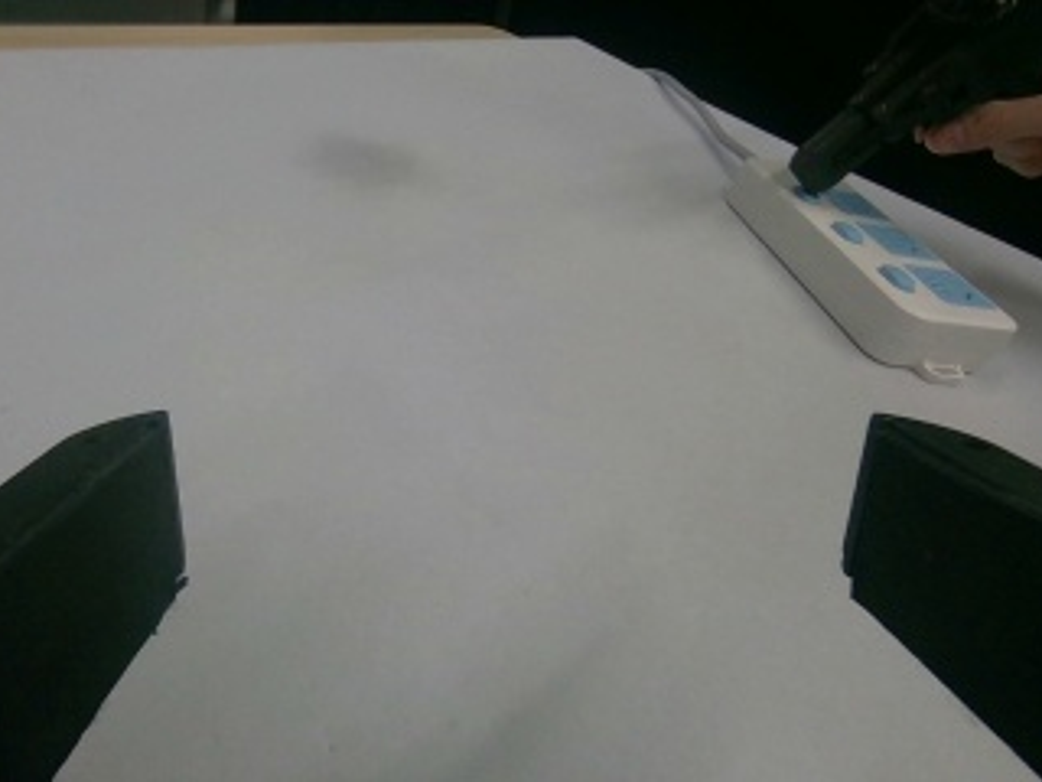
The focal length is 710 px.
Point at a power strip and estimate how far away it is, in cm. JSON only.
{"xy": [913, 314], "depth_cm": 31.4}
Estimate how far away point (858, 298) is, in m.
0.34
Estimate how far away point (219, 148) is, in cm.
33.4
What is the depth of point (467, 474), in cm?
21.7
